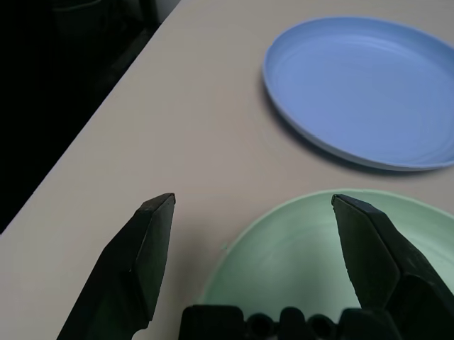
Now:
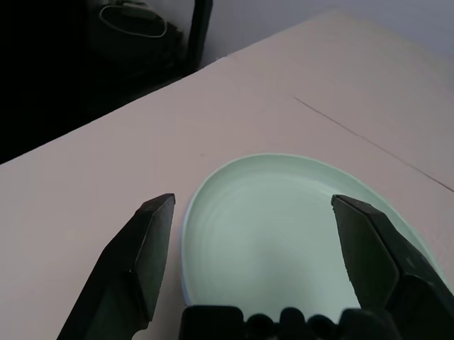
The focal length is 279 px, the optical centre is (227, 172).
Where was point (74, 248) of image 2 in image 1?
[196, 136]
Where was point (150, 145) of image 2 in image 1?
[198, 51]
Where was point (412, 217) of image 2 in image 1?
[440, 28]
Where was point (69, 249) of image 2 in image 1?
[193, 138]
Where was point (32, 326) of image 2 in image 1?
[207, 187]
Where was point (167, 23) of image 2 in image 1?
out of view
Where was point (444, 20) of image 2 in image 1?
out of view
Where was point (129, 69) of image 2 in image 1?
[86, 45]
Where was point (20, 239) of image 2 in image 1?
[152, 144]
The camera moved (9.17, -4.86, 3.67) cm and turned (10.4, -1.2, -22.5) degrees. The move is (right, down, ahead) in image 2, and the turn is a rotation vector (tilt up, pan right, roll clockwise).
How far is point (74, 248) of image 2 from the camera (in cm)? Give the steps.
In image 1: (196, 136)
Lens distortion: small
With the camera's turn undone = (196, 136) rotated by (-10.4, 1.2, 22.5) degrees = (208, 178)
Disparity in x = 208 − 74 = 134 px
Pixels from centre = 208 − 227 = -19 px
Depth = (focal length × move right − pixels from centre × move ahead) / disparity = (279 × 9.17 − (-19) × 3.67) / 134 = (2558.43 − (-69.73)) / 134 = 2628.16 / 134 = 19.6 cm
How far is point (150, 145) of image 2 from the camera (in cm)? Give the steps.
In image 1: (198, 51)
Lens distortion: small
With the camera's turn undone = (198, 51) rotated by (-10.4, 1.2, 22.5) degrees = (241, 106)
Disparity in x = 241 − 150 = 91 px
Pixels from centre = 241 − 227 = 14 px
Depth = (focal length × move right − pixels from centre × move ahead) / disparity = (279 × 9.17 − 14 × 3.67) / 91 = (2558.43 − 51.38) / 91 = 2507.05 / 91 = 27.6 cm
